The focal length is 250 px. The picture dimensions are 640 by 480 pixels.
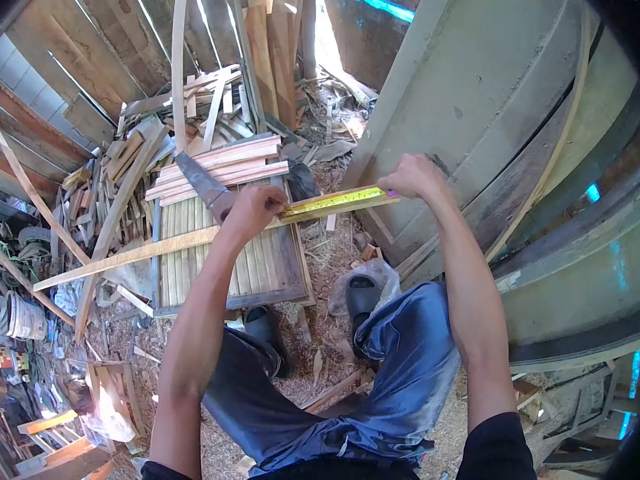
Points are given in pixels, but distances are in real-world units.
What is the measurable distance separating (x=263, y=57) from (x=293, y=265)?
0.835m

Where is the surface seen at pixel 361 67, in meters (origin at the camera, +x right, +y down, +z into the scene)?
(0.228, -0.879, 1.019)

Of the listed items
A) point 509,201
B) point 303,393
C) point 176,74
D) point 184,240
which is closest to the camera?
point 509,201

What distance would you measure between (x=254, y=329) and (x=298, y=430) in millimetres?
400

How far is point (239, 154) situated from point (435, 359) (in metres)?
0.559

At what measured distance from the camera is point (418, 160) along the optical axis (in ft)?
1.124

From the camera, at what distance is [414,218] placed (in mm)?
627

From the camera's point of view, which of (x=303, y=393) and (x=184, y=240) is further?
(x=303, y=393)

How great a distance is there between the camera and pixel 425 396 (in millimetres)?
294

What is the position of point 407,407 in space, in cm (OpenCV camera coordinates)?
(14.4, 26.1, 30.3)

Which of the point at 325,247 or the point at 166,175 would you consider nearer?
the point at 166,175

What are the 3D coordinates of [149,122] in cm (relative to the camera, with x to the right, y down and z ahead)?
(-76.9, -55.3, 83.0)

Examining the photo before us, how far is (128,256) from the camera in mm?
478

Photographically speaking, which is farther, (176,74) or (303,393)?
(303,393)

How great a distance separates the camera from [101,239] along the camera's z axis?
2.361 feet

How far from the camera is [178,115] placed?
0.618 meters

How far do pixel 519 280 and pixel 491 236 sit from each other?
12.7 centimetres

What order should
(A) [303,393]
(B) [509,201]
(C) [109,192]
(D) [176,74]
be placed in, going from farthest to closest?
(C) [109,192] > (A) [303,393] > (D) [176,74] > (B) [509,201]

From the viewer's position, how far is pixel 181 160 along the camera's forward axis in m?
0.536

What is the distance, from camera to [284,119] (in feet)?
3.023

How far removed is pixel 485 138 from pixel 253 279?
0.539 meters

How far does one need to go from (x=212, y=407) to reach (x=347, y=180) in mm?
730

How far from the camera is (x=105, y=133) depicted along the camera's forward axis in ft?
2.618
